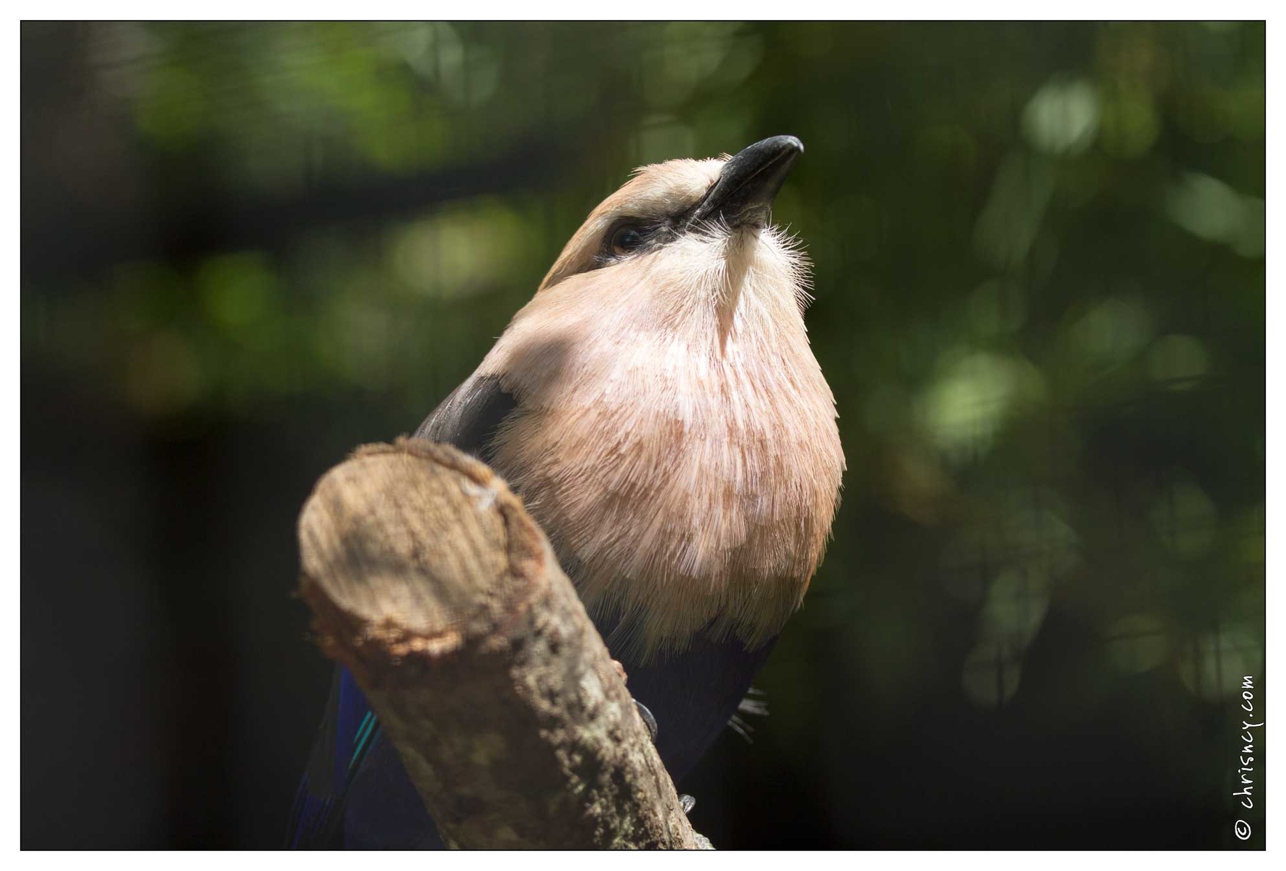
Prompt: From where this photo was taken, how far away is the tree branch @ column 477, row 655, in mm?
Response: 412 mm.

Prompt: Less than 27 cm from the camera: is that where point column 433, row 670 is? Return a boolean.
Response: False

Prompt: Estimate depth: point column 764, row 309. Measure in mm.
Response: 577 mm.

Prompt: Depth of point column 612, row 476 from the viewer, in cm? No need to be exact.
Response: 53 cm.

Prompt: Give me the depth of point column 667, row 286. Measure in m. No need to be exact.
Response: 0.56 m.

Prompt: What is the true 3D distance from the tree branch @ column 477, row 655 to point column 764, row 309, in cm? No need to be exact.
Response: 21 cm.

